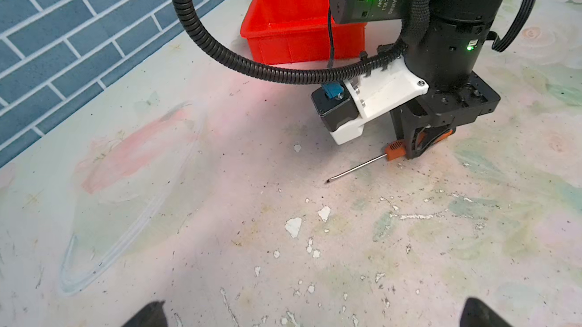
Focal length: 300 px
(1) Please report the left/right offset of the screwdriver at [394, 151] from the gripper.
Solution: Right 3.7 in.
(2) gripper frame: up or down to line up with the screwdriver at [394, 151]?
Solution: Down.
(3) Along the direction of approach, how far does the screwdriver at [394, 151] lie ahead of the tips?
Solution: About 8.8 in.
